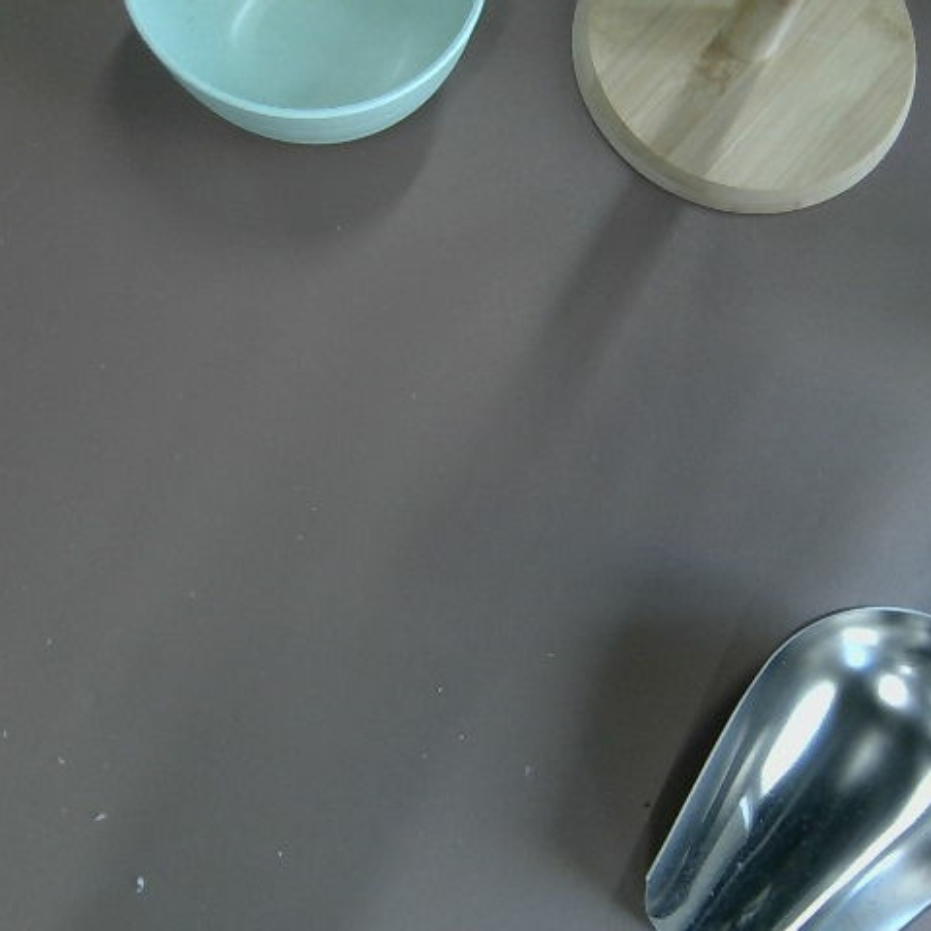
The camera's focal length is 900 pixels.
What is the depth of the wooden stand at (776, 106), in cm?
38.5
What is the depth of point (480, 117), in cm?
37.9
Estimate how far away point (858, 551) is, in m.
0.353
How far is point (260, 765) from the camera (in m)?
0.323
